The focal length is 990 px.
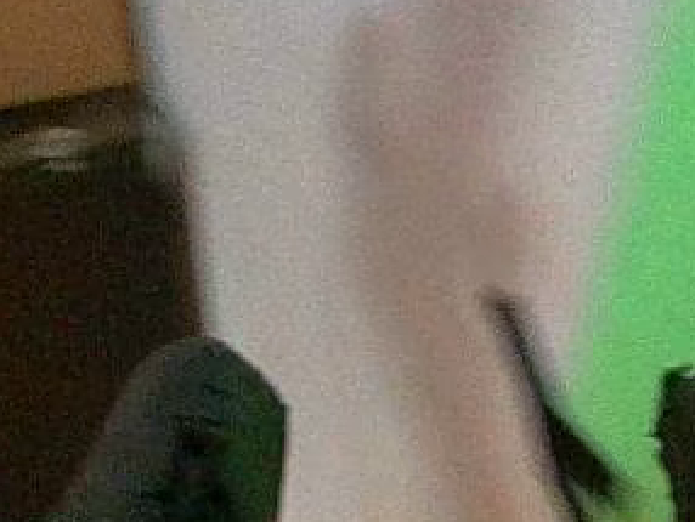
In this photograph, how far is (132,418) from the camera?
0.256 feet

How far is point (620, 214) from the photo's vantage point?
223 millimetres

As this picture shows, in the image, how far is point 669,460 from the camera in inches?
3.82

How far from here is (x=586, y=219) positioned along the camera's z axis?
0.24 meters

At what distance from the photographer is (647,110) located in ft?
0.67

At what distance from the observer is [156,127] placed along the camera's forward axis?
523 millimetres
